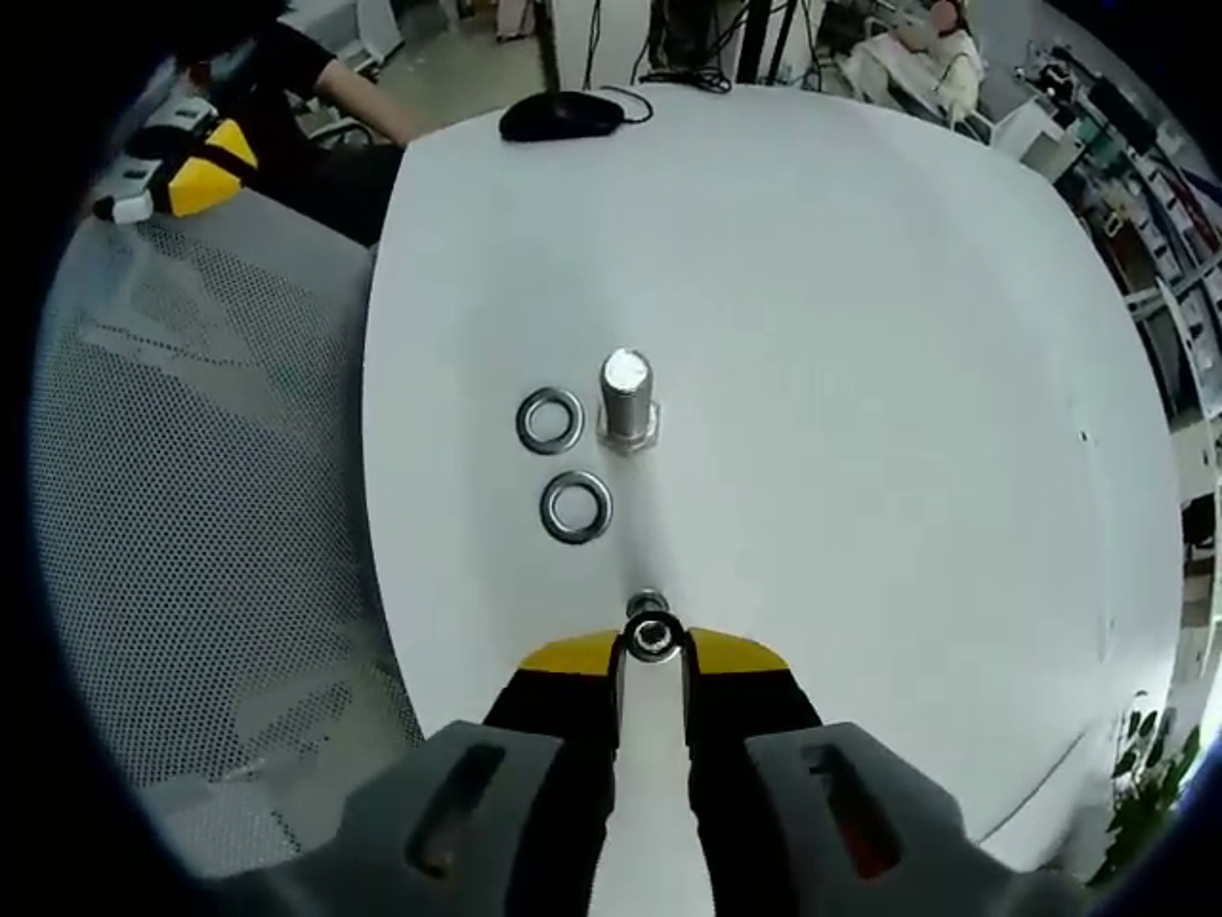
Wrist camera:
The estimated width of the small metal washer near <548, 396> is 1.4 inches.
